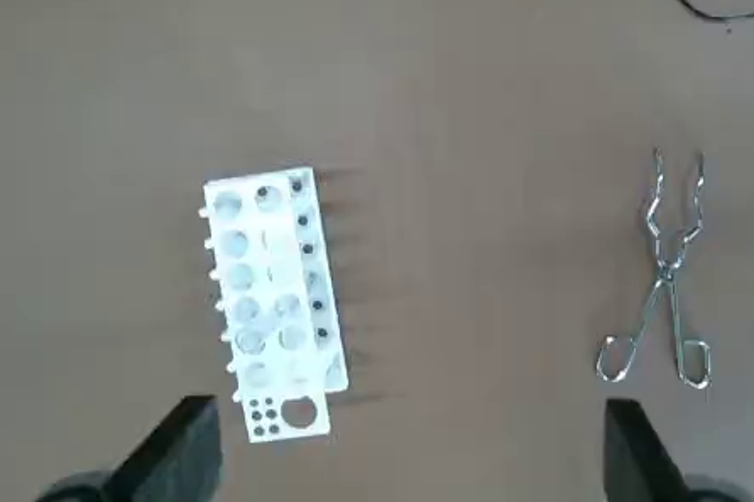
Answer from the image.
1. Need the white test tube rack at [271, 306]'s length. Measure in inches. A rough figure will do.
9
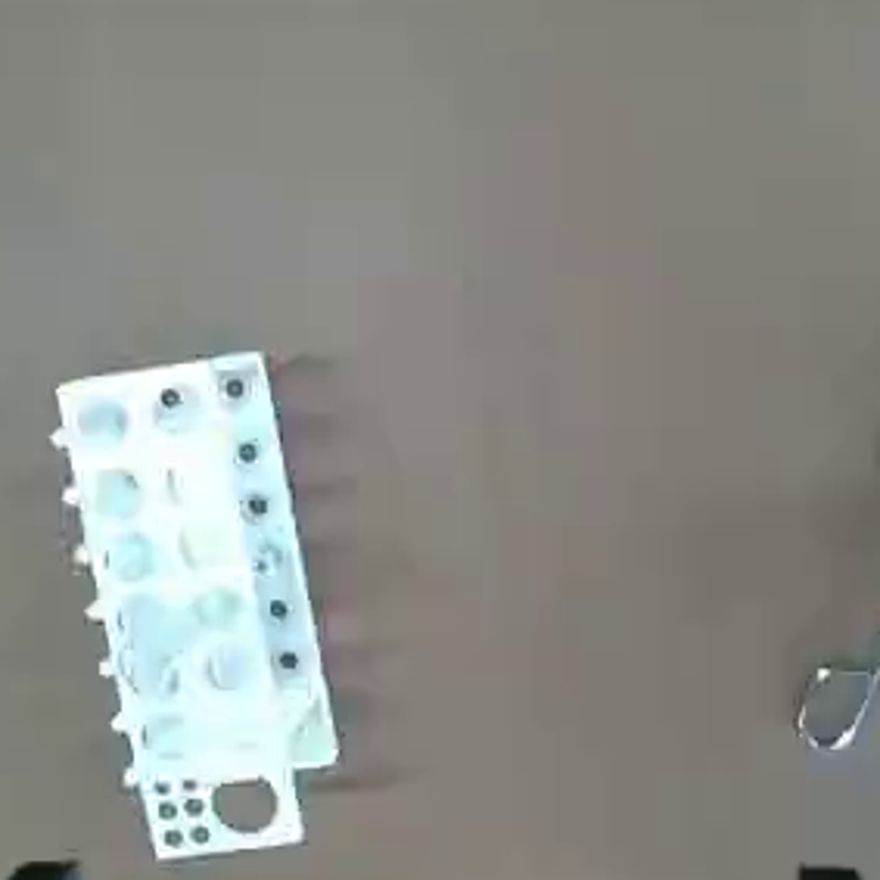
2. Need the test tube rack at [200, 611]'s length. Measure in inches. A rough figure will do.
9
